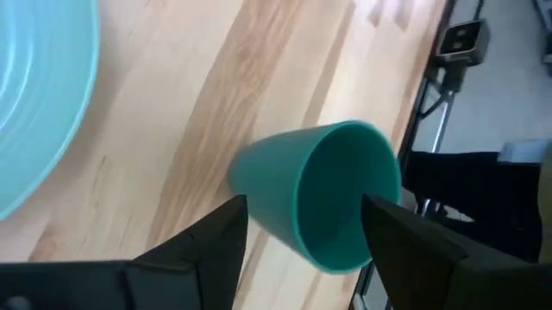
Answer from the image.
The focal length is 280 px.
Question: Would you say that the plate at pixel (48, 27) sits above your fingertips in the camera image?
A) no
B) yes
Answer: B

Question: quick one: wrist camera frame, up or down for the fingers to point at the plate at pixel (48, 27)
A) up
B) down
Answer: A

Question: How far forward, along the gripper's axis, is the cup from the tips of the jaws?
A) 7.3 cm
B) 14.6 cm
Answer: A

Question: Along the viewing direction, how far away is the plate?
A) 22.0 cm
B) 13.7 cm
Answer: B

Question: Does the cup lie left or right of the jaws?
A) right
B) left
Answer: A

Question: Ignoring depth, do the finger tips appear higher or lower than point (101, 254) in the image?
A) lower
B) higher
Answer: B

